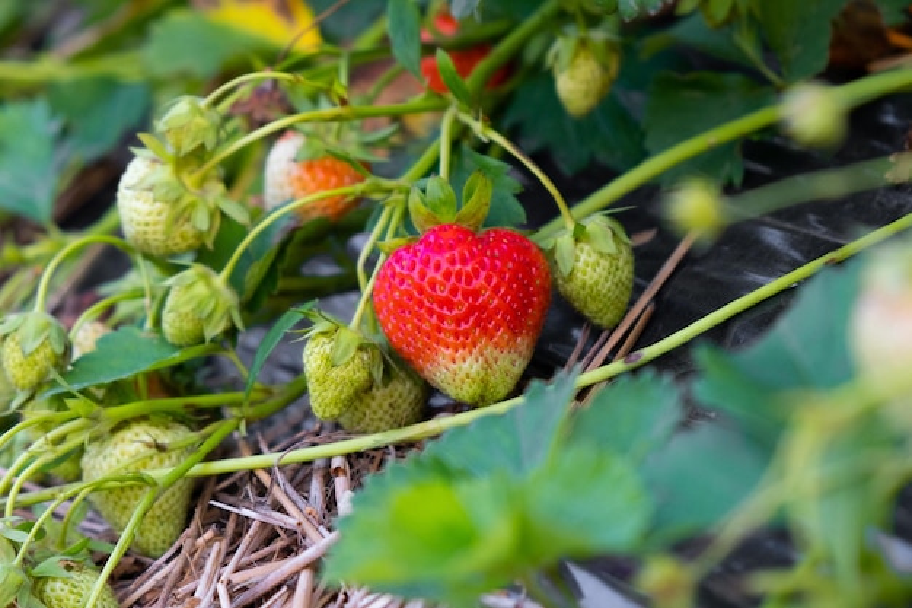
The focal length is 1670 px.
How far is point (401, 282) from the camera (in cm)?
36.2
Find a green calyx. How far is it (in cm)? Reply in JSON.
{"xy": [590, 236], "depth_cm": 37.0}
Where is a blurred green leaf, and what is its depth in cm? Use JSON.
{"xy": [785, 356], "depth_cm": 27.5}
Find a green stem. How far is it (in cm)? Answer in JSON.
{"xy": [322, 118], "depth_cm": 39.1}
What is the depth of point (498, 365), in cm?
36.3
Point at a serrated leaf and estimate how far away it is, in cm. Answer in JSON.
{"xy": [427, 534], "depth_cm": 26.8}
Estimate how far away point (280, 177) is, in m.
0.431
